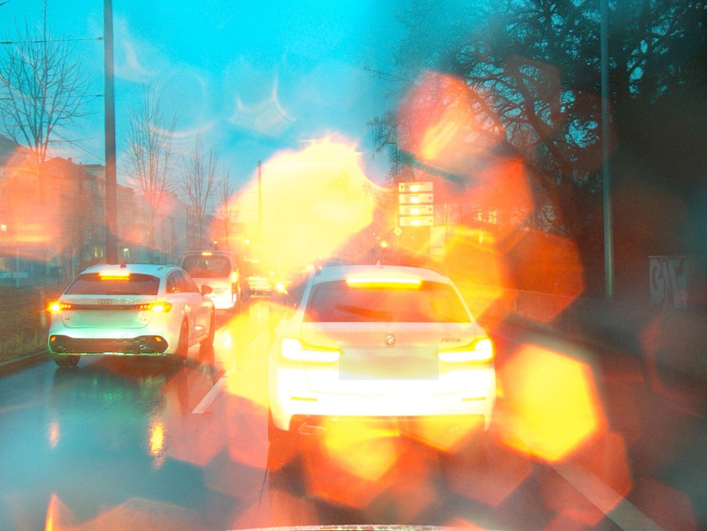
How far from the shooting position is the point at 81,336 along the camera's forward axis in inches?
370

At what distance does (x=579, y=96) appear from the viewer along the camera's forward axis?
15375 millimetres

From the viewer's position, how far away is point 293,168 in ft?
20.5

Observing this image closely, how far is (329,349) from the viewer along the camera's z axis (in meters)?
5.16

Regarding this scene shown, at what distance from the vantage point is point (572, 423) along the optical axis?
16.4 feet

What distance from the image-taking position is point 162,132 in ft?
82.7

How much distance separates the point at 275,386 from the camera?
507 centimetres

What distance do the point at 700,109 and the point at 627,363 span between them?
148 inches

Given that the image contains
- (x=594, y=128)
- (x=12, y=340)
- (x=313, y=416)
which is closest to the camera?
(x=313, y=416)

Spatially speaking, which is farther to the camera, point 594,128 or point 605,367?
point 594,128

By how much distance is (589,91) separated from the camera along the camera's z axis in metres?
15.1

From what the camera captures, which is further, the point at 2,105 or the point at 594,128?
the point at 594,128

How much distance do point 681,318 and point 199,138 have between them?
28901 mm

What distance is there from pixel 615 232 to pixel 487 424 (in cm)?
926

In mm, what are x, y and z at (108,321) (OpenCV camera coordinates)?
(-3265, 718, 9448)

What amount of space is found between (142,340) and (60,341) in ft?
3.52

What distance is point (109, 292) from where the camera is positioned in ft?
31.5

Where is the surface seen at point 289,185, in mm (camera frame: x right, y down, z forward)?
(-568, -675, 6302)

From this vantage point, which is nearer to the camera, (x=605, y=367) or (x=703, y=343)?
(x=703, y=343)

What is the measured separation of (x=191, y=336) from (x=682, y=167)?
295 inches

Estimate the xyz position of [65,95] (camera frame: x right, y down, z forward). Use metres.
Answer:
(-6.46, -3.62, 15.84)

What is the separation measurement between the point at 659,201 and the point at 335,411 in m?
11.6

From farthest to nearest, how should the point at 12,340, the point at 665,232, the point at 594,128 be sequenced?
the point at 594,128, the point at 665,232, the point at 12,340
